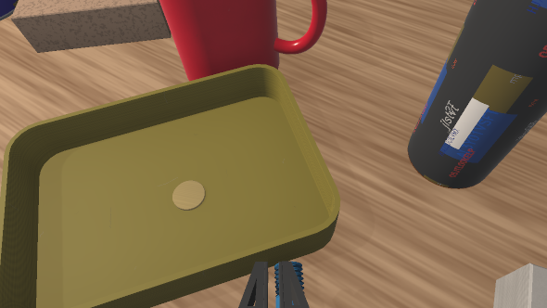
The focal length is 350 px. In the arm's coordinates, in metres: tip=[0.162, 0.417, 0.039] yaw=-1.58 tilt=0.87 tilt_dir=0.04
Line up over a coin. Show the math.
Coin: pixel (188, 195)
Going straight down, the gripper lands at: (278, 295)
Error right in the image ≈ -0.058 m
Error up in the image ≈ 0.063 m
Image right, in the arm's axes = (cos(yaw), sin(yaw)) = (cos(-1.58), sin(-1.58)) = (-0.009, -1.000)
Image up, in the arm's axes = (-sin(yaw), cos(yaw)) = (1.000, -0.009)
Move = error right × image right + error up × image up = -0.058 × (-0.009, -1.000) + 0.063 × (1.000, -0.009) = (0.064, 0.057) m
New position = tip + move = (0.162, 0.417) + (0.064, 0.057) = (0.226, 0.474) m
Distance to move = √(0.064² + 0.057²) = 0.086 m
Lined up to begin with (within 0.02 m)? 0.086 ≥ 0.02, so no
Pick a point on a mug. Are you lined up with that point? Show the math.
Mug: pixel (231, 10)
Going straight down, the gripper lands at: (278, 295)
Error right in the image ≈ -0.023 m
Error up in the image ≈ 0.153 m
Image right, in the arm's axes = (cos(yaw), sin(yaw)) = (cos(-1.58), sin(-1.58)) = (-0.009, -1.000)
Image up, in the arm's axes = (-sin(yaw), cos(yaw)) = (1.000, -0.009)
Move = error right × image right + error up × image up = -0.023 × (-0.009, -1.000) + 0.153 × (1.000, -0.009) = (0.153, 0.022) m
New position = tip + move = (0.162, 0.417) + (0.153, 0.022) = (0.315, 0.439) m
Distance to move = √(0.153² + 0.022²) = 0.155 m
Lined up (within 0.02 m)? 0.155 ≥ 0.02, so no
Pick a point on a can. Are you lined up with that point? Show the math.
Can: pixel (499, 71)
Going straight down, the gripper lands at: (278, 295)
Error right in the image ≈ 0.097 m
Error up in the image ≈ 0.068 m
Image right, in the arm's axes = (cos(yaw), sin(yaw)) = (cos(-1.58), sin(-1.58)) = (-0.009, -1.000)
Image up, in the arm's axes = (-sin(yaw), cos(yaw)) = (1.000, -0.009)
Move = error right × image right + error up × image up = 0.097 × (-0.009, -1.000) + 0.068 × (1.000, -0.009) = (0.067, -0.098) m
New position = tip + move = (0.162, 0.417) + (0.067, -0.098) = (0.229, 0.319) m
Distance to move = √(0.067² + (-0.098)²) = 0.119 m
Lined up (within 0.02 m)? 0.119 ≥ 0.02, so no
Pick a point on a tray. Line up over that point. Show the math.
Tray: pixel (125, 215)
Going straight down, the gripper lands at: (278, 295)
Error right in the image ≈ -0.097 m
Error up in the image ≈ 0.052 m
Image right, in the arm's axes = (cos(yaw), sin(yaw)) = (cos(-1.58), sin(-1.58)) = (-0.009, -1.000)
Image up, in the arm's axes = (-sin(yaw), cos(yaw)) = (1.000, -0.009)
Move = error right × image right + error up × image up = -0.097 × (-0.009, -1.000) + 0.052 × (1.000, -0.009) = (0.053, 0.097) m
New position = tip + move = (0.162, 0.417) + (0.053, 0.097) = (0.215, 0.514) m
Distance to move = √(0.053² + 0.097²) = 0.111 m
Lined up to begin with (within 0.02 m)? 0.111 ≥ 0.02, so no
